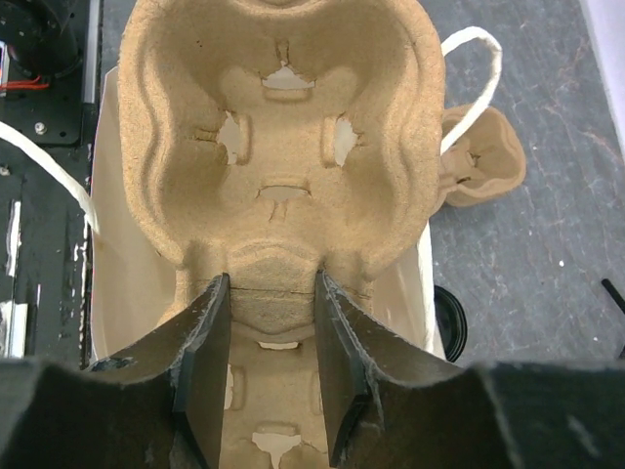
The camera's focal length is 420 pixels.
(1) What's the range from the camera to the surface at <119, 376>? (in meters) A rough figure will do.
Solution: 0.06
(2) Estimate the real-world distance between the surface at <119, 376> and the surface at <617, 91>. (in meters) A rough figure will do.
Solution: 0.81
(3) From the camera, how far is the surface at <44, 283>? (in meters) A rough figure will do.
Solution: 0.37
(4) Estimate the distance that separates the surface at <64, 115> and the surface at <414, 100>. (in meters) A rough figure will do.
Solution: 0.40
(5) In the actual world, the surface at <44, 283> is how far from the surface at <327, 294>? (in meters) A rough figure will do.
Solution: 0.36
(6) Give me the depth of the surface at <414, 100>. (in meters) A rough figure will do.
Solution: 0.13
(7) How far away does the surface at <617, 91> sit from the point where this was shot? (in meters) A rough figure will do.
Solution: 0.67
